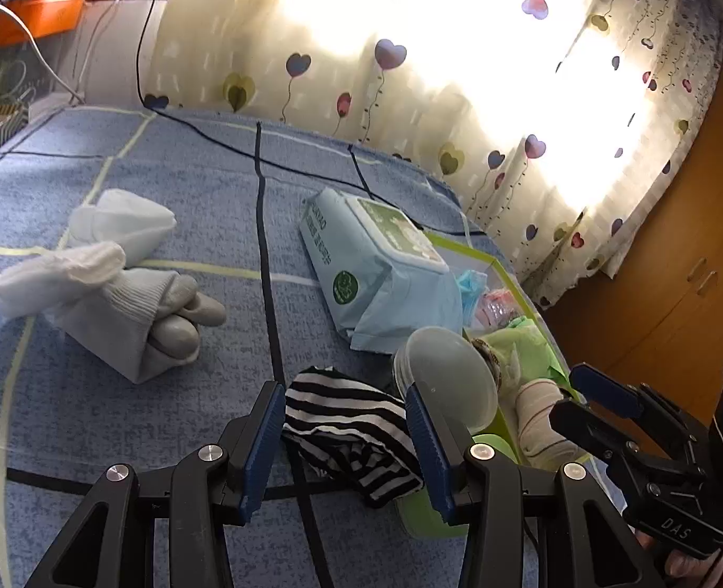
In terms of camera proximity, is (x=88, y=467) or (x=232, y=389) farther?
(x=232, y=389)

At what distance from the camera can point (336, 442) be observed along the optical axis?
0.146 metres

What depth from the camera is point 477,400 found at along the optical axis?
0.564ft

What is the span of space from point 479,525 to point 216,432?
0.139 meters

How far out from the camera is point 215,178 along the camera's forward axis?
0.291m

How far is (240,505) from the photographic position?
0.061 metres

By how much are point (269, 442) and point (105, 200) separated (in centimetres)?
18.6

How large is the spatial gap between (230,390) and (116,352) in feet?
0.223

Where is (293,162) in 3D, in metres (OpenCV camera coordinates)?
(-0.093, -0.185, 0.422)

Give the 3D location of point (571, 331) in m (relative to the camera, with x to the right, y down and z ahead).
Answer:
(0.720, 0.119, 0.938)

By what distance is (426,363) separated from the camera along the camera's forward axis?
17.2 cm

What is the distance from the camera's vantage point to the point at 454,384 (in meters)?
0.172

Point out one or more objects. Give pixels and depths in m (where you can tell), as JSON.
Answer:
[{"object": "black-and-white striped sock", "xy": [349, 429], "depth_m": 0.136}, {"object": "clear lidded tub", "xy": [445, 380]}, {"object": "black cable", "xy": [266, 161]}]

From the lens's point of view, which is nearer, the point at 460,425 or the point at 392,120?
the point at 460,425

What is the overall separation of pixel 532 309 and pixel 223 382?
44.3 cm

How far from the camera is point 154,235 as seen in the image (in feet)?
0.588

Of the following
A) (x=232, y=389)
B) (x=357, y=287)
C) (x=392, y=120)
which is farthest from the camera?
(x=392, y=120)

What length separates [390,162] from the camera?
0.564 meters
